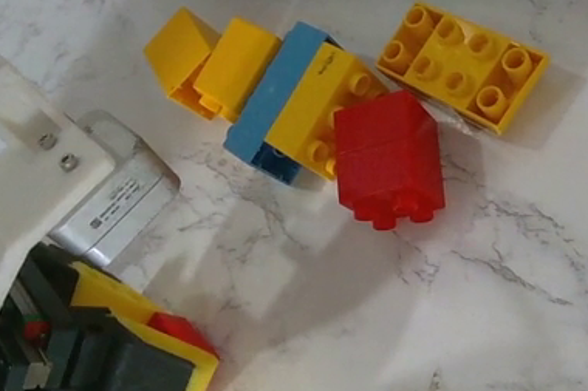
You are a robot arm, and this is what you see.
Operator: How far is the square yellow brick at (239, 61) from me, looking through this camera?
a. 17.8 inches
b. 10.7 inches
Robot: b
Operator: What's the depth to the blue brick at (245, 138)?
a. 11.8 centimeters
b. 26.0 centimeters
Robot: b
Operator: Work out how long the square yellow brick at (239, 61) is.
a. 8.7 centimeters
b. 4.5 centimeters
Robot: b
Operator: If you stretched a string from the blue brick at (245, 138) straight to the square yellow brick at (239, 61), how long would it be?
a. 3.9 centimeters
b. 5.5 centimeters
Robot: a
